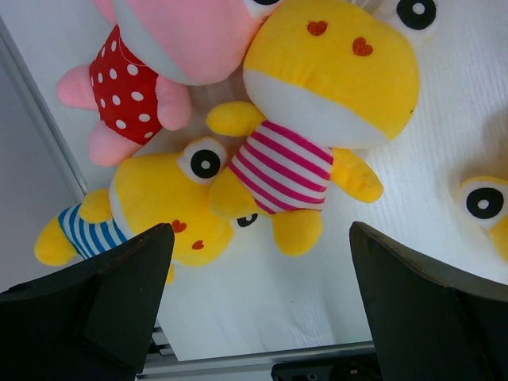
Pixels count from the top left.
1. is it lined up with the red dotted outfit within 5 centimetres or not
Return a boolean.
false
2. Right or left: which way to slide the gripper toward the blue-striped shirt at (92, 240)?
left
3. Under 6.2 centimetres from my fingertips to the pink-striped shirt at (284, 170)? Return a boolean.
false
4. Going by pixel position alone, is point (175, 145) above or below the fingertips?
above
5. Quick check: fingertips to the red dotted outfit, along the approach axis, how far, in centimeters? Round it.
13 centimetres
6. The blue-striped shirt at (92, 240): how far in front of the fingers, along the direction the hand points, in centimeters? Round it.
6 centimetres
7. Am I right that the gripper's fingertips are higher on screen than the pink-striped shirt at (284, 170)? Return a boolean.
false
